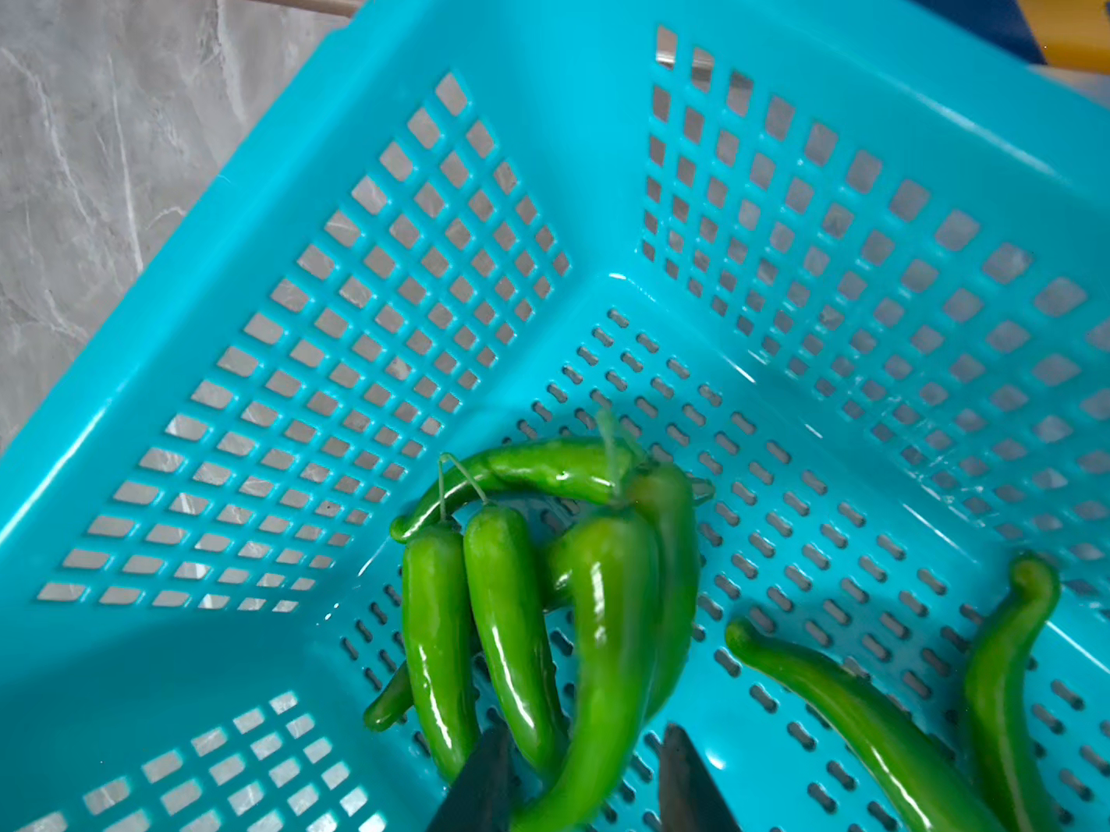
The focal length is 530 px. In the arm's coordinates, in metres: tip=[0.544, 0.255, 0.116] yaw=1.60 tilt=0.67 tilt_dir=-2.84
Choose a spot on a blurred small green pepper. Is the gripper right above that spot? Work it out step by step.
Blurred small green pepper: at (611, 617)
Spot straight below the gripper: (619, 702)
Error right in the image ≈ -0.001 m
Error up in the image ≈ 0.019 m
Image right, in the arm's axes = (cos(yaw), sin(yaw)) = (cos(1.60), sin(1.60)) = (-0.029, 1.000)
Image up, in the arm's axes = (-sin(yaw), cos(yaw)) = (-1.000, -0.029)
Move = error right × image right + error up × image up = -0.001 × (-0.029, 1.000) + 0.019 × (-1.000, -0.029) = (-0.019, -0.002) m
Target = tip + move = (0.544, 0.255) + (-0.019, -0.002) = (0.525, 0.253) m
Length of the move = √((-0.019)² + (-0.002)²) = 0.019 m
Lined up (within 0.02 m)? 0.019 < 0.02, so yes
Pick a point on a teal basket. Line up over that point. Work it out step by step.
Teal basket: at (902, 203)
Spot straight below the gripper: (619, 702)
Error right in the image ≈ 0.066 m
Error up in the image ≈ 0.102 m
Image right, in the arm's axes = (cos(yaw), sin(yaw)) = (cos(1.60), sin(1.60)) = (-0.029, 1.000)
Image up, in the arm's axes = (-sin(yaw), cos(yaw)) = (-1.000, -0.029)
Move = error right × image right + error up × image up = 0.066 × (-0.029, 1.000) + 0.102 × (-1.000, -0.029) = (-0.104, 0.063) m
Target = tip + move = (0.544, 0.255) + (-0.104, 0.063) = (0.440, 0.318) m
Length of the move = √((-0.104)² + 0.063²) = 0.122 m
Lined up before the move (within 0.02 m)? 0.122 ≥ 0.02, so no
